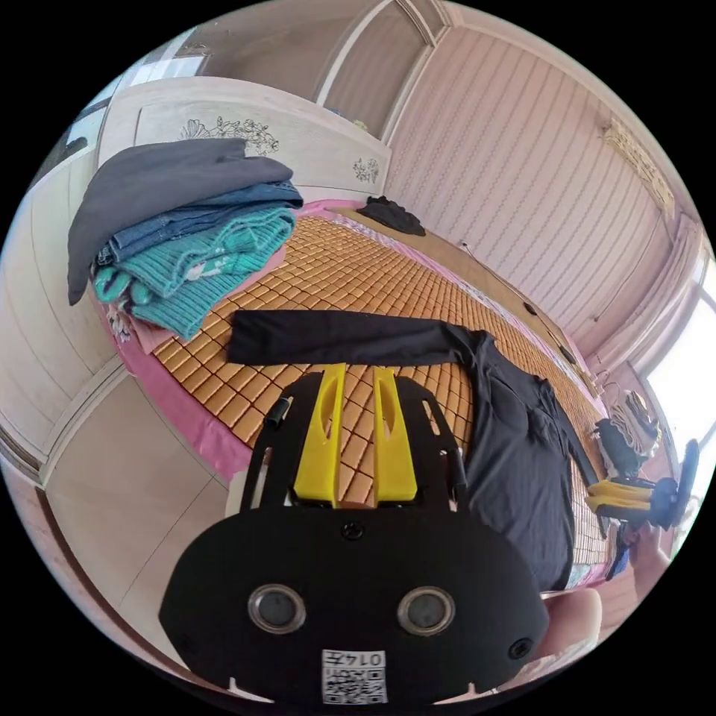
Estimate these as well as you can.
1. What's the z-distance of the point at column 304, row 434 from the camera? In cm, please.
The point at column 304, row 434 sits about 7.8 centimetres away.
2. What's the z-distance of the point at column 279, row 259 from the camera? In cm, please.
Maybe 45.1 centimetres.
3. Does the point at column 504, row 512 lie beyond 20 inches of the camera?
no
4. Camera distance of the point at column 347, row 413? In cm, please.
The depth is 30.8 centimetres.
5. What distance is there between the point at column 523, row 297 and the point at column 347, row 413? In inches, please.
Roughly 80.5 inches.
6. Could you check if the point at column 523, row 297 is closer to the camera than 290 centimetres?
yes
